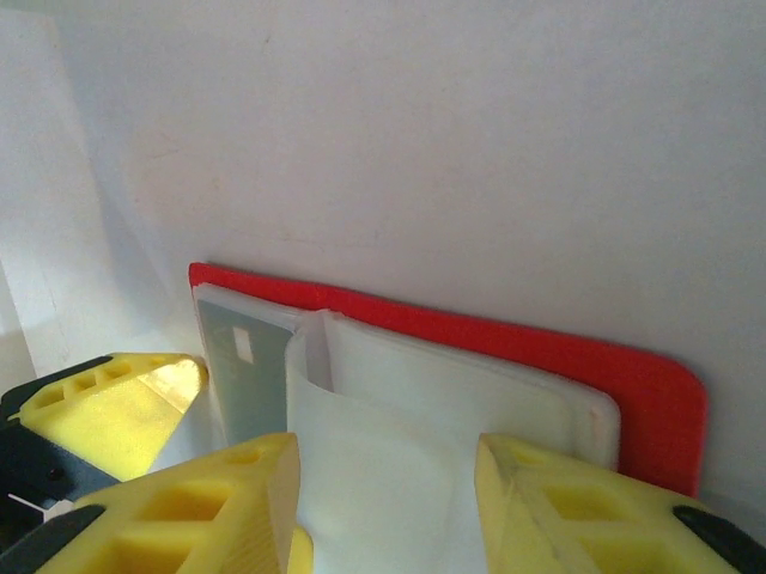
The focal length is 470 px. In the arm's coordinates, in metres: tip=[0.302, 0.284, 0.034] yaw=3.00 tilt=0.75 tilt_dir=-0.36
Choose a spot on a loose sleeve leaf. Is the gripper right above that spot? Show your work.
Loose sleeve leaf: at (383, 466)
Spot straight below the gripper: (430, 424)
Offset right in the image ≈ -0.013 m
Offset up in the image ≈ -0.017 m
Image right, in the arm's axes = (cos(yaw), sin(yaw)) = (cos(3.00), sin(3.00)) = (-0.990, 0.141)
Image up, in the arm's axes = (-sin(yaw), cos(yaw)) = (-0.141, -0.990)
Move = offset right * image right + offset up * image up = -0.013 * (-0.990, 0.141) + (-0.017) * (-0.141, -0.990) = (0.015, 0.015) m
Target = tip + move = (0.302, 0.284) + (0.015, 0.015) = (0.317, 0.299) m
Length of the move = sqrt(0.015^2 + 0.015^2) = 0.021 m
Lined up (within 0.02 m)? 0.021 >= 0.02, so no
